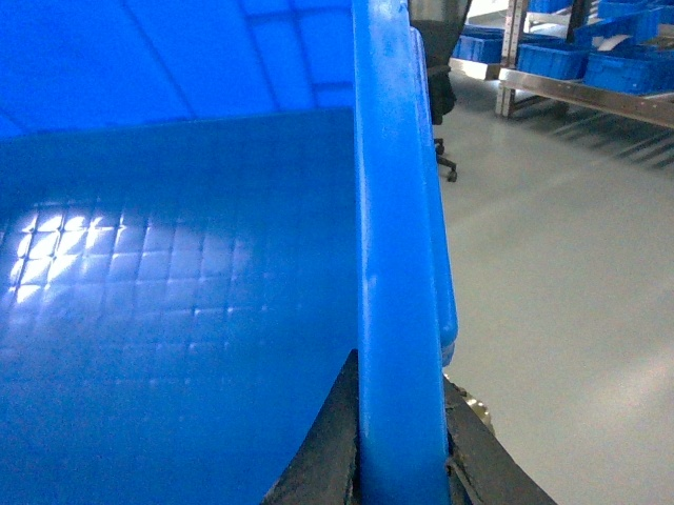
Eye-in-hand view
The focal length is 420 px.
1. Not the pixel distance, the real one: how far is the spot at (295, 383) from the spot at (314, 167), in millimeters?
About 143 mm.
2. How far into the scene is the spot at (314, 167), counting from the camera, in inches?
About 11.4 in.
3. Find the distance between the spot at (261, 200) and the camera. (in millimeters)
About 284 mm.
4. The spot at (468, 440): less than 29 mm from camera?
No.
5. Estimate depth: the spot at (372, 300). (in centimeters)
About 8.4 cm.
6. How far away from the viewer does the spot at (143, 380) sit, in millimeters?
About 245 mm.
